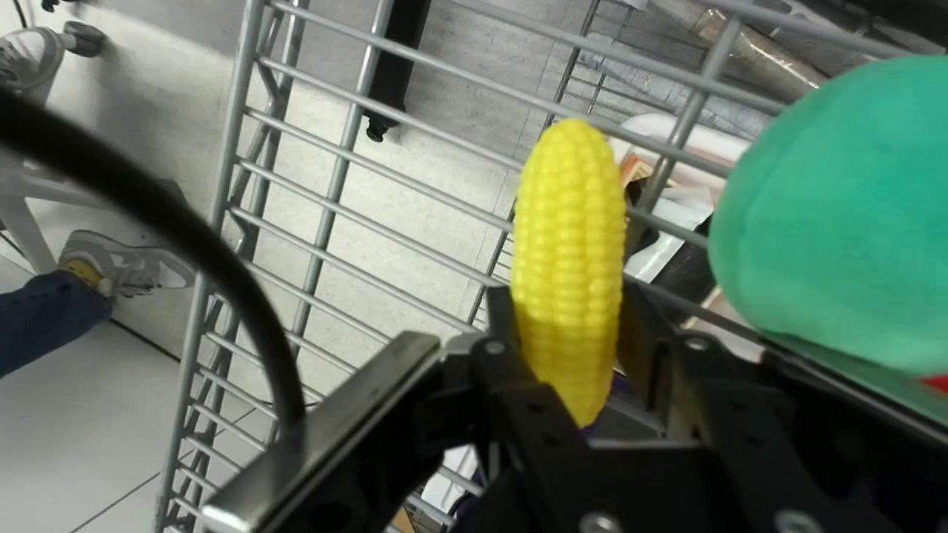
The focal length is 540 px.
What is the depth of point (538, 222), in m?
0.153
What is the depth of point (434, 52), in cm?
91.8
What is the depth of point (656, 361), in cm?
12.5
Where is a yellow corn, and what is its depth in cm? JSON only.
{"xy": [569, 223], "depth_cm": 15.0}
